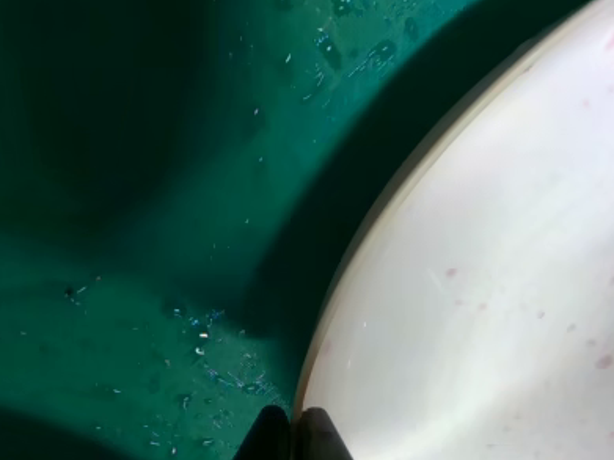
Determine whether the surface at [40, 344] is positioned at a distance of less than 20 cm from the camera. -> Yes.
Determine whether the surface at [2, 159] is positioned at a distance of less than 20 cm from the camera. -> Yes.
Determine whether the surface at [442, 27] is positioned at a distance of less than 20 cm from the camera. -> Yes.
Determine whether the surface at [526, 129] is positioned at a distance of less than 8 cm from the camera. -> No.
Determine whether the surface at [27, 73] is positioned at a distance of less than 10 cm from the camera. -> Yes.
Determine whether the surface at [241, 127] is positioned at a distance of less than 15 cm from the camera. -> Yes.
